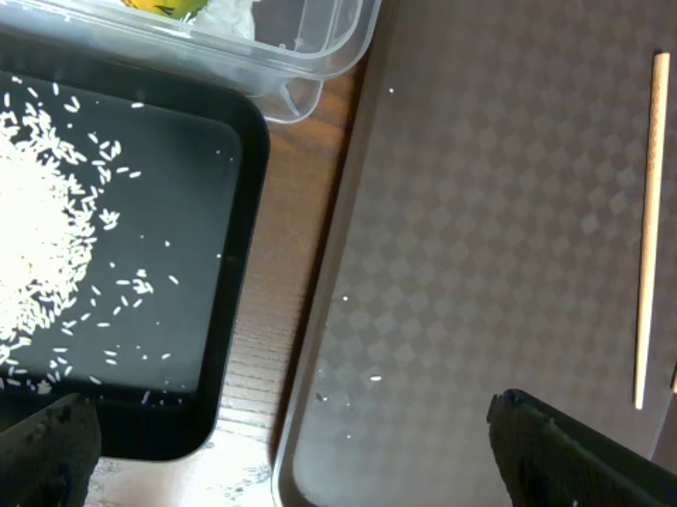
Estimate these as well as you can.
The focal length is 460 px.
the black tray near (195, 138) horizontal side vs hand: Left
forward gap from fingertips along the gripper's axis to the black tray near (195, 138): 0.180m
